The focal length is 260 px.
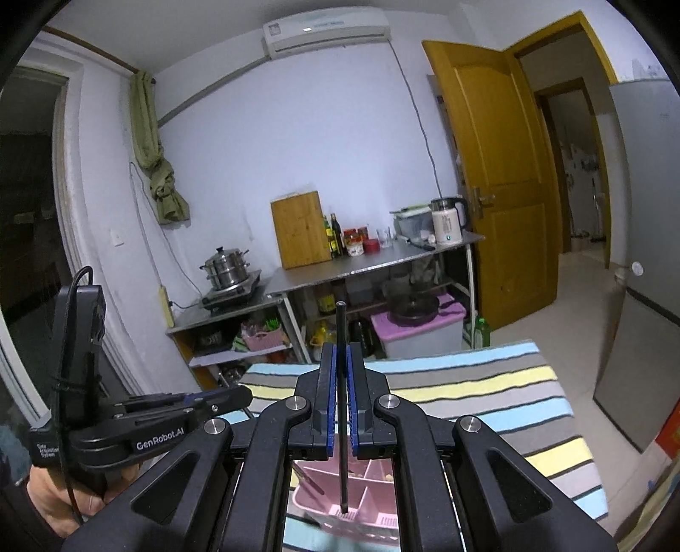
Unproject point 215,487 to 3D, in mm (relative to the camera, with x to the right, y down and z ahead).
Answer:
(-31, 51, 46)

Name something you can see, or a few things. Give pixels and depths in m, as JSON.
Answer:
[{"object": "black chopstick", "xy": [341, 340], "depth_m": 0.113}]

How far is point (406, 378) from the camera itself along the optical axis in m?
0.520

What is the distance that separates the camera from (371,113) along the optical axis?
142.9 cm

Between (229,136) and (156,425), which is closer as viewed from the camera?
(156,425)

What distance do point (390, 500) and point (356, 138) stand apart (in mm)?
1730

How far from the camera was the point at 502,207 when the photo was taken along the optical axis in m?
1.312

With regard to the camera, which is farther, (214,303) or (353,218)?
(353,218)

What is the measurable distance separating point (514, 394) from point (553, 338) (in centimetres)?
143.3

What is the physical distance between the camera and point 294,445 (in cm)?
6.2

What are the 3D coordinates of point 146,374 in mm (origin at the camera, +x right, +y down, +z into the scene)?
(-988, 463, 1027)

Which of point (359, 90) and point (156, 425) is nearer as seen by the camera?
point (156, 425)

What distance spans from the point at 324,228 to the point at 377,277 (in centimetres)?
46.1

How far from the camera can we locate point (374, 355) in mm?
1735

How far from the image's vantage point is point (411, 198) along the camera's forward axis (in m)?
1.614

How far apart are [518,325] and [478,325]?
1.455 ft

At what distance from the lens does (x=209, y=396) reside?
158 millimetres

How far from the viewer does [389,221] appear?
165.0 centimetres
